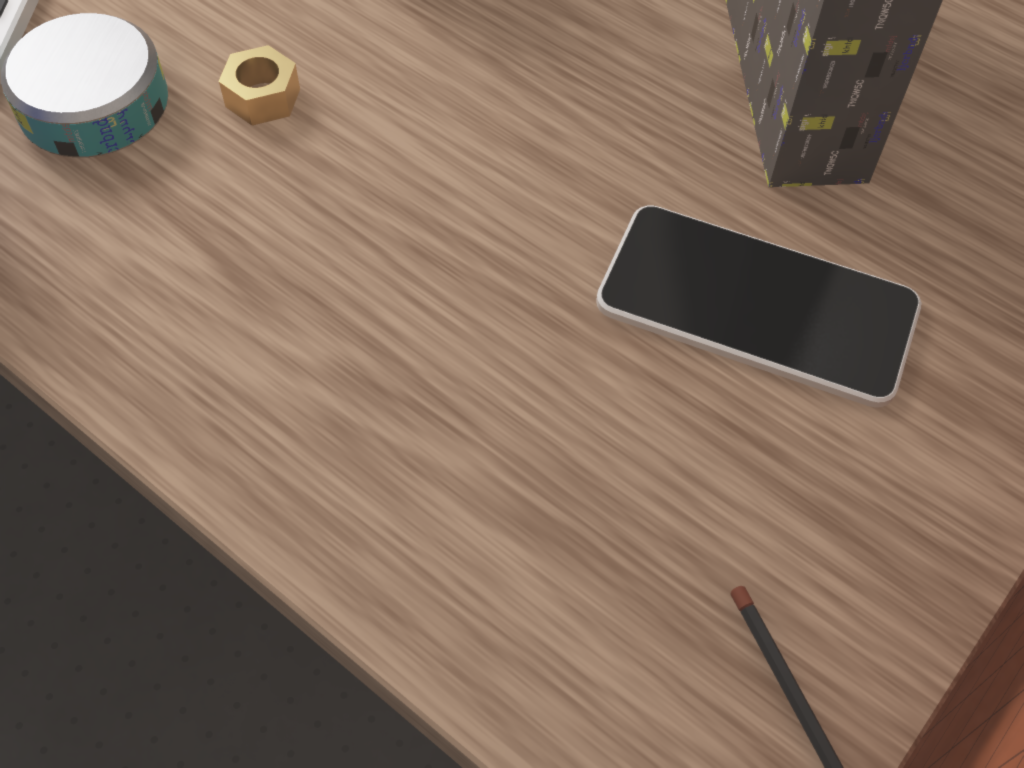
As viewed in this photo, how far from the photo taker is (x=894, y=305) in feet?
2.022

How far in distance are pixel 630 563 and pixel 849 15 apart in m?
0.276

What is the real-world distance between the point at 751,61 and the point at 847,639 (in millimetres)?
339

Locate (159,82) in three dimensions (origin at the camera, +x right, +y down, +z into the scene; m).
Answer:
(-0.198, -0.169, 0.673)

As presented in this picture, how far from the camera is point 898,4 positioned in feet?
1.840

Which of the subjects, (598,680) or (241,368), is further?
(241,368)

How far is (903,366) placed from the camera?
0.598 meters

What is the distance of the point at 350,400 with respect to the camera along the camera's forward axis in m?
0.591

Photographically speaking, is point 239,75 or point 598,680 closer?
point 598,680

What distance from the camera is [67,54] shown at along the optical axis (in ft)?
2.182

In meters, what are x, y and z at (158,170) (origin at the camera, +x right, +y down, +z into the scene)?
(-0.197, -0.119, 0.668)

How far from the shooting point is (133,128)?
66.5 cm

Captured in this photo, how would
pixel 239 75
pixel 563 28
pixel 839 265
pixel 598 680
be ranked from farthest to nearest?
1. pixel 563 28
2. pixel 239 75
3. pixel 839 265
4. pixel 598 680

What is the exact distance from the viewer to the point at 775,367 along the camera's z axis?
597mm

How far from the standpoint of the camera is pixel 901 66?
0.595 meters

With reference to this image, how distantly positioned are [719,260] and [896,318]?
0.094 m
